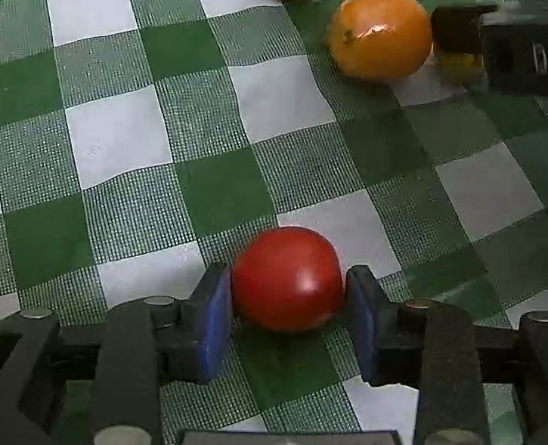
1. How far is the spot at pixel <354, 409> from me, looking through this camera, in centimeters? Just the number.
16.6
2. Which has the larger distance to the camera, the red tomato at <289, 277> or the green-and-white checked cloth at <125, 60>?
green-and-white checked cloth
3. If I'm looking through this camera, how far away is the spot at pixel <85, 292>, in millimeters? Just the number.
168
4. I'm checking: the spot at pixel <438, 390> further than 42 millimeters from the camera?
Yes.
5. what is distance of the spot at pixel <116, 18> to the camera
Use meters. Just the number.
0.203
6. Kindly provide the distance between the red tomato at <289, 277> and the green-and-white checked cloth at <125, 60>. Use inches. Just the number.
4.2
